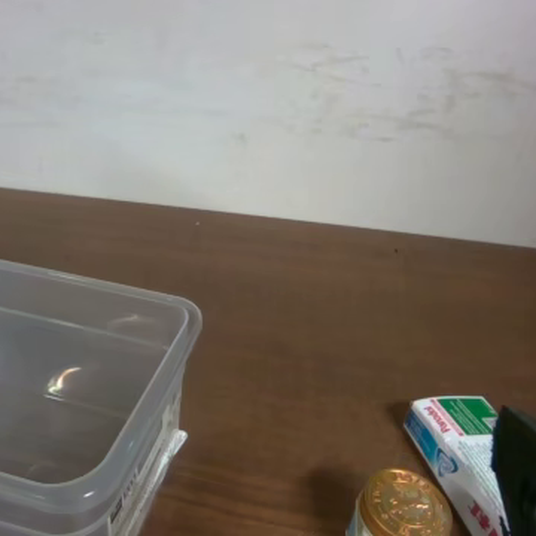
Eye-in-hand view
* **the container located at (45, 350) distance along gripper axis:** 7.2 inches
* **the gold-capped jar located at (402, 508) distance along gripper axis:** 3.3 inches
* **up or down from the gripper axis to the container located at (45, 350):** down
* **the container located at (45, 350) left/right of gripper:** left
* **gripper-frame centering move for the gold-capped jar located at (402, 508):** 3.2 inches to the right and 4.8 inches down
